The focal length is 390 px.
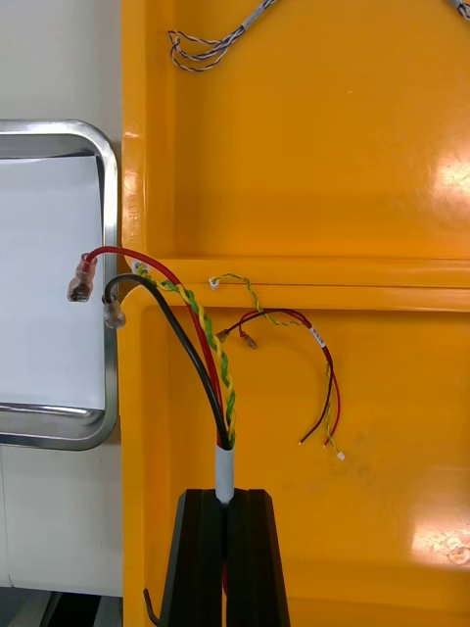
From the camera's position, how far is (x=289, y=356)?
1.047ft

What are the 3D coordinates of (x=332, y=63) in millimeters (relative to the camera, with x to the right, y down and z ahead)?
(80, -190, 290)

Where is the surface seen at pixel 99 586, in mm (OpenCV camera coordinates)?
(-122, 261, 365)

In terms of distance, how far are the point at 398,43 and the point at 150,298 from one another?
263mm

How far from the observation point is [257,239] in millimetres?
310

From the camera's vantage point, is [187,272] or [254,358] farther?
[254,358]

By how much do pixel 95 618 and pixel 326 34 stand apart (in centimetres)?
80.0

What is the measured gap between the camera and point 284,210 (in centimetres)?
30.6

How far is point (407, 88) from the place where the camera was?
28.8cm

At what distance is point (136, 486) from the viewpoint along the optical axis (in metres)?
0.28

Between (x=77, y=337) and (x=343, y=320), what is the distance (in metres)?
0.22

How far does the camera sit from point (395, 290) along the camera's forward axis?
245mm

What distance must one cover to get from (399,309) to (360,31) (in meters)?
0.21

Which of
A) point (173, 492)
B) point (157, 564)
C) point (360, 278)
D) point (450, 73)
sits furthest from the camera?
point (173, 492)

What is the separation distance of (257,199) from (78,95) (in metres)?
0.17

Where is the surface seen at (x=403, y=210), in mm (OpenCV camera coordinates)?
(138, -80, 299)

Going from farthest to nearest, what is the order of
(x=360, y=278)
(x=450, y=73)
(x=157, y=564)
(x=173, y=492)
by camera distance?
(x=173, y=492) → (x=157, y=564) → (x=450, y=73) → (x=360, y=278)

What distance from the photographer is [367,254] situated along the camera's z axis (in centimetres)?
30.4

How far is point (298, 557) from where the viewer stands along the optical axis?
33.9 centimetres

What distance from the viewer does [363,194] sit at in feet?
0.98

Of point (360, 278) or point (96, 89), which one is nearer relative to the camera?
point (360, 278)

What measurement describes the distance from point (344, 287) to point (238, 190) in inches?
4.73

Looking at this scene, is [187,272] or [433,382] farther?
[433,382]
